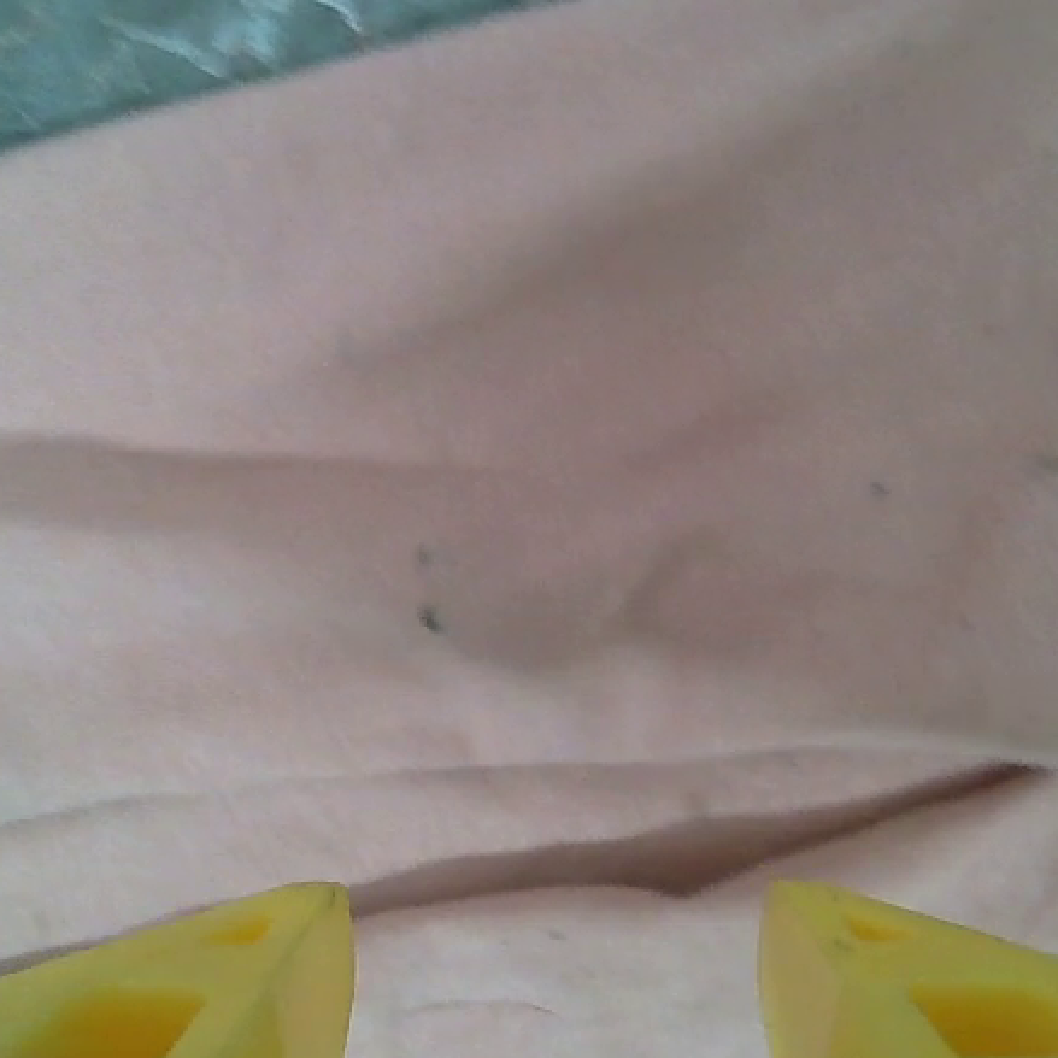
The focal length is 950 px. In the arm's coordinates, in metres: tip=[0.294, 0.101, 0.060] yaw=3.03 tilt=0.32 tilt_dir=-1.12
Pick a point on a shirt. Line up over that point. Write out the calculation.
Shirt: at (567, 483)
Going straight down, the gripper lands at: (609, 756)
Error right in the image ≈ -0.006 m
Error up in the image ≈ 0.040 m
Image right, in the arm's axes = (cos(yaw), sin(yaw)) = (cos(3.03), sin(3.03)) = (-0.994, 0.111)
Image up, in the arm's axes = (-sin(yaw), cos(yaw)) = (-0.111, -0.994)
Move = error right × image right + error up × image up = -0.006 × (-0.994, 0.111) + 0.040 × (-0.111, -0.994) = (0.002, -0.040) m
Goal = tip + move = (0.294, 0.101) + (0.002, -0.040) = (0.296, 0.061) m
Length of the move = √(0.002² + (-0.040)²) = 0.040 m
Already lined up (within 0.02 m)? 0.040 ≥ 0.02, so no
